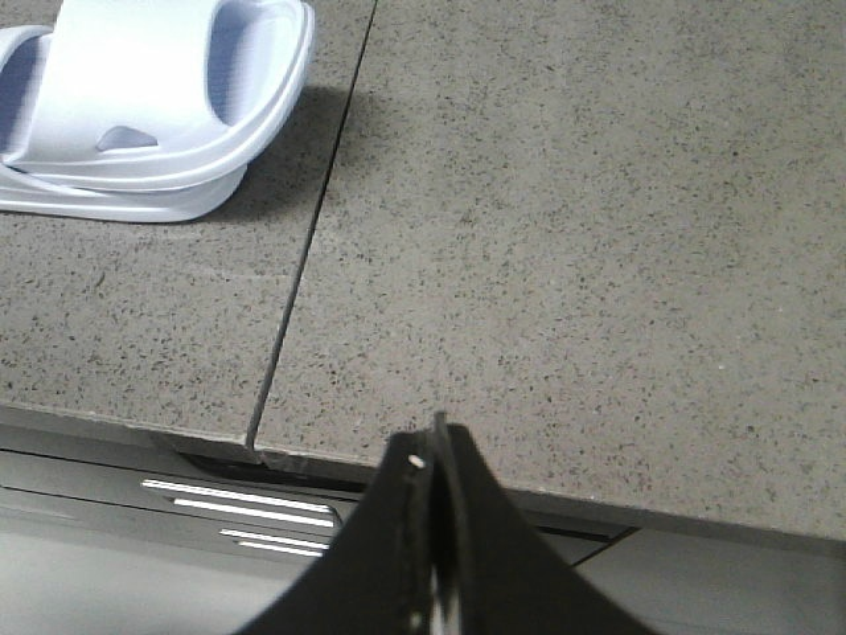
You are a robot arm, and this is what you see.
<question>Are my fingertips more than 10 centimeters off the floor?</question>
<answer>yes</answer>
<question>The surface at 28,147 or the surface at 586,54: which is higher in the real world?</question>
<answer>the surface at 28,147</answer>
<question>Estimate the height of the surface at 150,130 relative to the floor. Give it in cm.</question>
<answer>6.8 centimeters</answer>
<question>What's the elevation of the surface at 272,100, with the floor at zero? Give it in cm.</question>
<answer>7.4 centimeters</answer>
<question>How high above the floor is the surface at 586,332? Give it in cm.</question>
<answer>0.0 centimeters</answer>
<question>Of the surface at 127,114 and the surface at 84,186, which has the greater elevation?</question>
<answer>the surface at 127,114</answer>
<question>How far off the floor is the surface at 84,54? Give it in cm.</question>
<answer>8.6 centimeters</answer>
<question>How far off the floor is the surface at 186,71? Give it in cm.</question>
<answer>8.3 centimeters</answer>
